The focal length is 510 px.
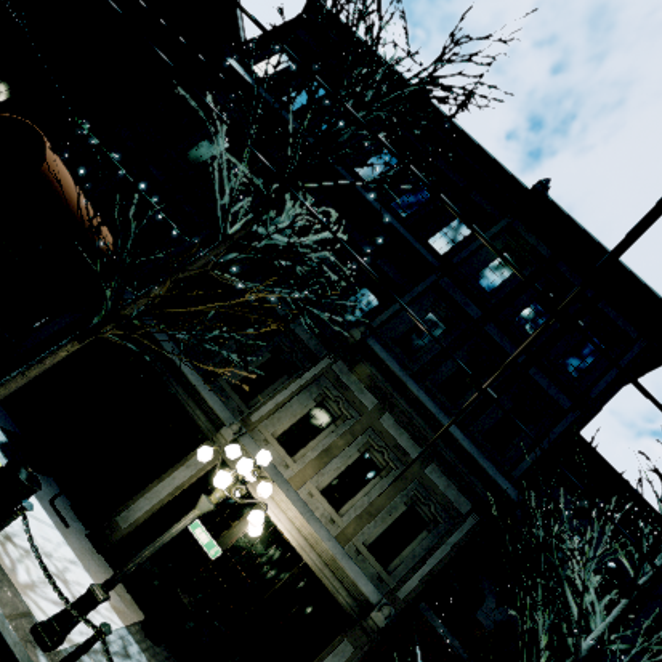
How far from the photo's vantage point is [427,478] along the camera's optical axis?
37.9 ft

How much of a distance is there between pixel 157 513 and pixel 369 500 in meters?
4.57

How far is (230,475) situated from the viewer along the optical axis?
737cm

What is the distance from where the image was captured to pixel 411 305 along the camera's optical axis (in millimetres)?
13526

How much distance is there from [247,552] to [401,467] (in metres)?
3.82

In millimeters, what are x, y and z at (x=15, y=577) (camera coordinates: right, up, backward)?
(-4378, -3497, -7762)

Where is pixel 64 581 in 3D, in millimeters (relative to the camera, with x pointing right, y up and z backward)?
(-4291, -4127, -8942)

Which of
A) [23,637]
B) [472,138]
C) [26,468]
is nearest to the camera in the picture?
[23,637]

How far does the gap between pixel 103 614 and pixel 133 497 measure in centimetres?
262

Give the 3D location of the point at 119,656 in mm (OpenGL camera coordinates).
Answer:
(-3321, -5236, -8580)

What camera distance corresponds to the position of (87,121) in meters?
15.9

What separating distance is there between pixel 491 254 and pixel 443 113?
15.8 ft

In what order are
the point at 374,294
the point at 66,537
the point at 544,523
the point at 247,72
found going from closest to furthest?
1. the point at 66,537
2. the point at 544,523
3. the point at 374,294
4. the point at 247,72

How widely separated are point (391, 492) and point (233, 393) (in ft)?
14.8

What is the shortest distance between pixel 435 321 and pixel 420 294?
82cm

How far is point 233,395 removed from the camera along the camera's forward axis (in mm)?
12778

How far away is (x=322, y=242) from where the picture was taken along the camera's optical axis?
14539 mm

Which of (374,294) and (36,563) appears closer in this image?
(36,563)

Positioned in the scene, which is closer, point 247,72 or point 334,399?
point 334,399

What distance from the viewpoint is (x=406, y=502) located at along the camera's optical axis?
37.7 feet

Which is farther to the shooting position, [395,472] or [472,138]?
[472,138]

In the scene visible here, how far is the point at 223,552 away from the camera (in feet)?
36.6

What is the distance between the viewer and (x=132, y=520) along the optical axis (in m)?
11.3
